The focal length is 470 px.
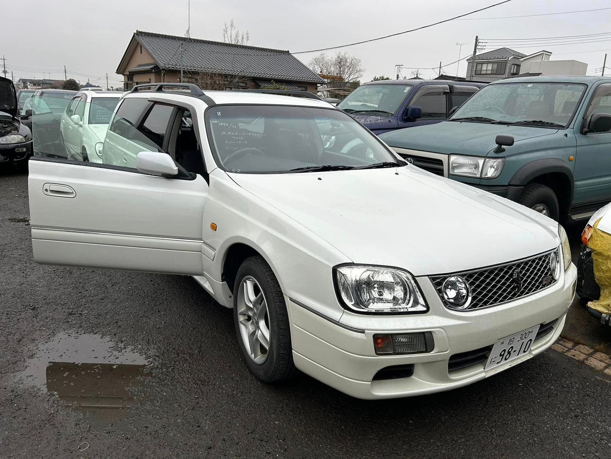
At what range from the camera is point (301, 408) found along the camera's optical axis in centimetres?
262

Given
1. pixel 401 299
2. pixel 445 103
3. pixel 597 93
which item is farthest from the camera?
pixel 445 103

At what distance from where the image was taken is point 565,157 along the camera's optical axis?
4.92 m

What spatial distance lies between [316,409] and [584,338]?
2.26m

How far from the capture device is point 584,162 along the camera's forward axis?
16.8ft

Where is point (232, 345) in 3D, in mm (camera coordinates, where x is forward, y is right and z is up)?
(3273, -510, -811)

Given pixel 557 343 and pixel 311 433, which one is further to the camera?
pixel 557 343

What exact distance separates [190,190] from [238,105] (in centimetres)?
84

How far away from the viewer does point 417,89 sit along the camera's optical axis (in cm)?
802

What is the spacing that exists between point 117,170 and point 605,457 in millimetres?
3298

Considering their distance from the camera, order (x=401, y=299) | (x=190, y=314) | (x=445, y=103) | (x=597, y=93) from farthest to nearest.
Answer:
(x=445, y=103)
(x=597, y=93)
(x=190, y=314)
(x=401, y=299)

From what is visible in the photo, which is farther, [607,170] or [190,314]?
[607,170]

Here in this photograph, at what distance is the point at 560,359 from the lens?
321cm

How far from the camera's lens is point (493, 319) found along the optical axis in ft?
7.39

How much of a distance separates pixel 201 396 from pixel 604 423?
2229 mm

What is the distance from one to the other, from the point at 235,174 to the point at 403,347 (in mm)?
1565

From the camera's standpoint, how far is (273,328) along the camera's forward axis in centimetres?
252

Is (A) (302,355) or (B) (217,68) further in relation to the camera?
(B) (217,68)

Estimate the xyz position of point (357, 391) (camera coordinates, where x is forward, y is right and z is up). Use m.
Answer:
(2.16, 0.24, -0.75)

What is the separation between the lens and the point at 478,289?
2266 millimetres

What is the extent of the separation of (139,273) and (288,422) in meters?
2.61

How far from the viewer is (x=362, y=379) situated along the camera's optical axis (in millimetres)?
2127

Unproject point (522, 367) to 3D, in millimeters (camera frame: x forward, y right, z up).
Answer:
(3072, 1431, -909)
